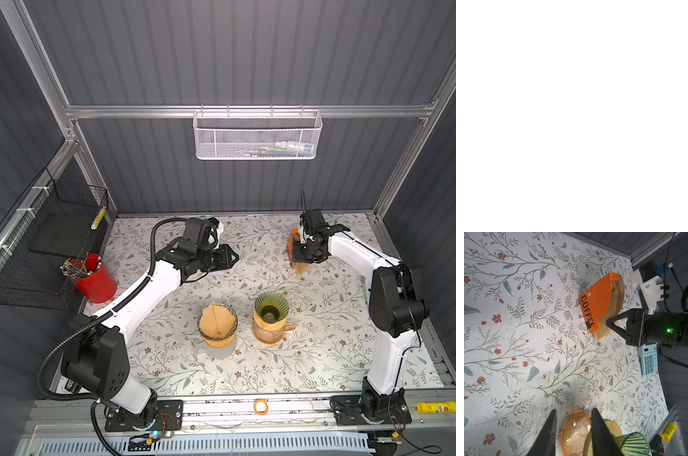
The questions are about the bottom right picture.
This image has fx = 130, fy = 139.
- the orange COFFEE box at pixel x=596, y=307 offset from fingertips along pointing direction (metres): 0.277
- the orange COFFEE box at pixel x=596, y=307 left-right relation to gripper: right
